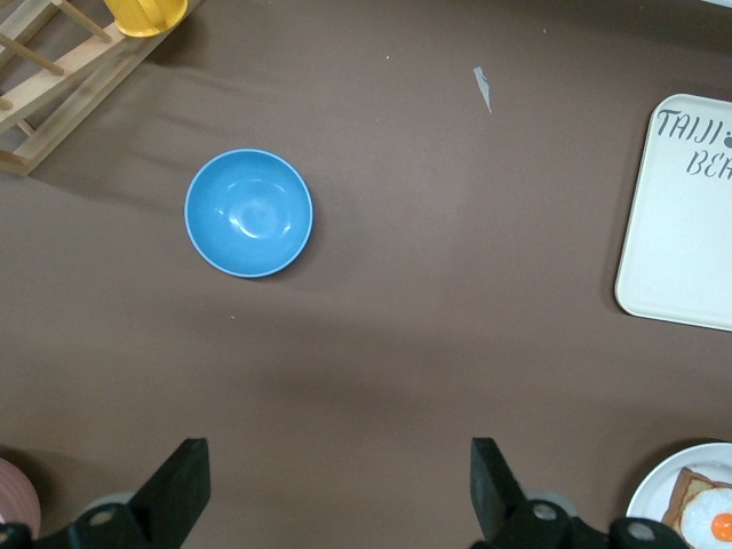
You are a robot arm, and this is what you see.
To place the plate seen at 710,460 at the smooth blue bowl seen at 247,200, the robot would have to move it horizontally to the left in the image.
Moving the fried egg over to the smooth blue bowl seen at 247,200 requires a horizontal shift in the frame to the left.
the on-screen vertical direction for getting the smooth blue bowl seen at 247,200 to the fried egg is down
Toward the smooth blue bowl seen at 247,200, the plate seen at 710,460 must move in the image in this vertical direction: up.
